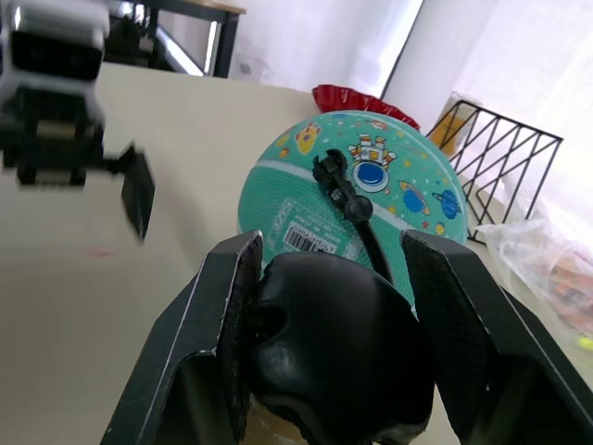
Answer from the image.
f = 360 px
which farther the surface at [457, 327] or the surface at [295, 242]: The surface at [295, 242].
depth to the surface at [301, 412]: 2.5in.
the surface at [426, 197] depth (from camera): 8.6in.
the surface at [457, 418] vs the surface at [455, 231] nearer: The surface at [457, 418].
the surface at [185, 292] depth value: 2.6in.
